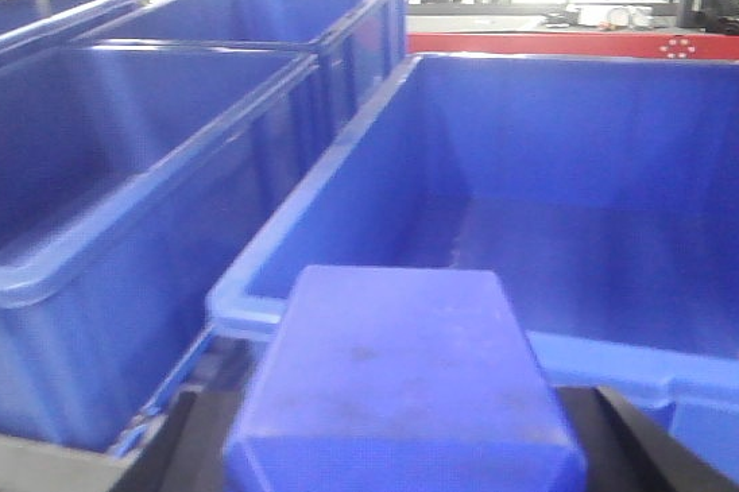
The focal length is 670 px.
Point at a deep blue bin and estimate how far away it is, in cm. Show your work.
Position in the image: (402, 450)
Opposite edges: (231, 432), (571, 432)
Size in the image = 571 − 231 = 340 px
Actual size ≈ 3.7 cm
Depth = focal length × actual size / size in the image = 670 × 3.7 / 340 = 7.3 cm
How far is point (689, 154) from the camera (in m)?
0.71
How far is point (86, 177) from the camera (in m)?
0.87
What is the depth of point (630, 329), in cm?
55.9
